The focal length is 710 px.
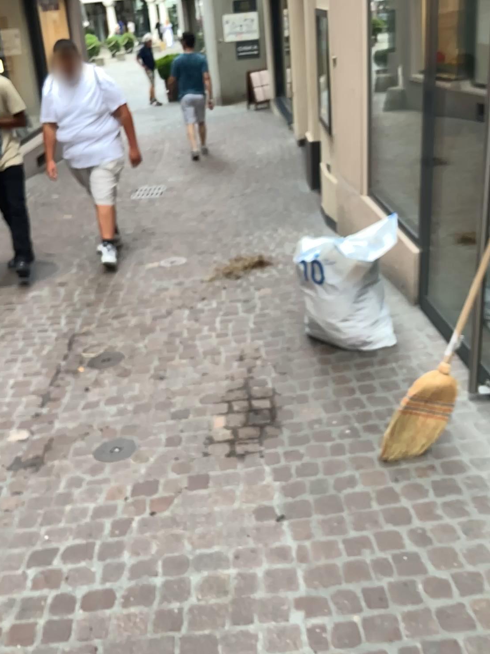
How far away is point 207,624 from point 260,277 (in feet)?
9.76

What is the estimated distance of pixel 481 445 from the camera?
2.70m

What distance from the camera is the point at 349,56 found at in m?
4.68

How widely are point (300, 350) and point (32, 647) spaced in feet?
6.58

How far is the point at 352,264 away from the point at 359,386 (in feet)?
1.89

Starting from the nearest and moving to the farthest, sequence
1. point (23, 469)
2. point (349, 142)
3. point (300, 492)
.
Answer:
point (300, 492) < point (23, 469) < point (349, 142)

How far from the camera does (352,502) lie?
2490mm

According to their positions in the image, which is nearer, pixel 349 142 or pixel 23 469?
pixel 23 469

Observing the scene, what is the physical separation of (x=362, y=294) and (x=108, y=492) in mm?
1543

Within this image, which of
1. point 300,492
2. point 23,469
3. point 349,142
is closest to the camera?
point 300,492

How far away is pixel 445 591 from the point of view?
208 centimetres

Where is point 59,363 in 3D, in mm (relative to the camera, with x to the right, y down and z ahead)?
(-1014, 200, 3879)

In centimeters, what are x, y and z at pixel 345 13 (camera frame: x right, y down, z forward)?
(66, -206, 465)

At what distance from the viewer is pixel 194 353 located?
3793mm

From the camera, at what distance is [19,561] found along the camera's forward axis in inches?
94.0

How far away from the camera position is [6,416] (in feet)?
11.1

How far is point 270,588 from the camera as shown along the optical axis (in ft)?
7.08

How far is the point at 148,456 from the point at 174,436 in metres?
0.17

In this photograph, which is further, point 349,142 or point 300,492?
point 349,142

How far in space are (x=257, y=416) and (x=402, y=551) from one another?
40.3 inches

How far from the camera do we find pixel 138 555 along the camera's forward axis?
2359 mm

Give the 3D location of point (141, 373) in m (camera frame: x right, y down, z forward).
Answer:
(-0.53, 0.24, 3.65)
